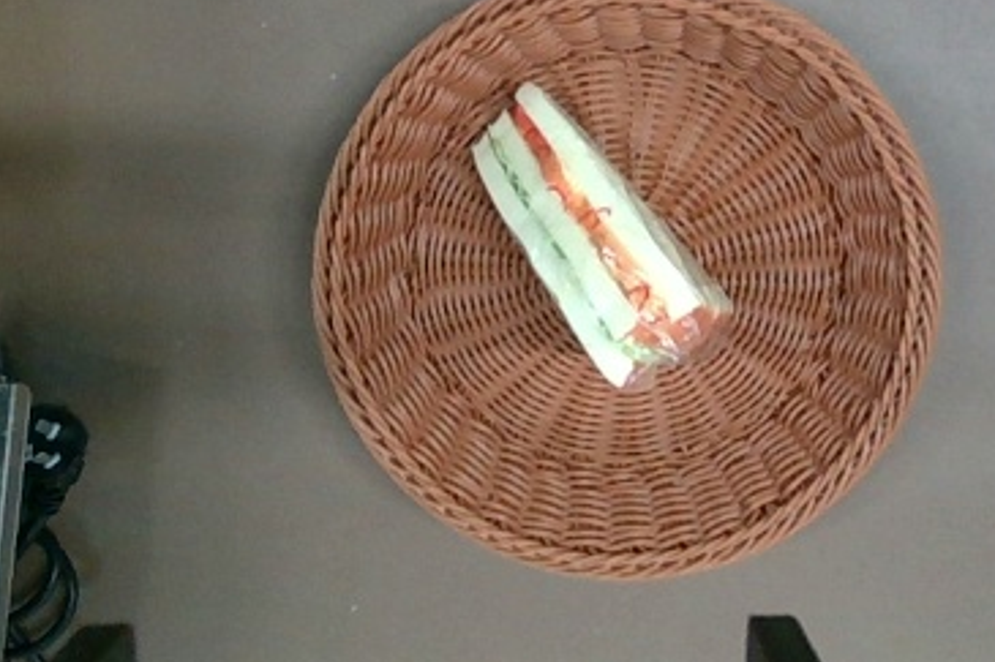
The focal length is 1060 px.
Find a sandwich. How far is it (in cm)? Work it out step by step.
Pixel: (595, 235)
Edge pixels: (537, 278), (636, 193)
Size in pixels = sqrt((636 - 537)^2 + (278 - 193)^2) = 130 px
Physical size: about 5.6 cm
Depth = focal length * physical size / size in pixels = 1060 * 5.6 / 130 = 45.7 cm
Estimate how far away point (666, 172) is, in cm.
51.9
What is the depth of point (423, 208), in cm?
53.0
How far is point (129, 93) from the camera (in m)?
0.534
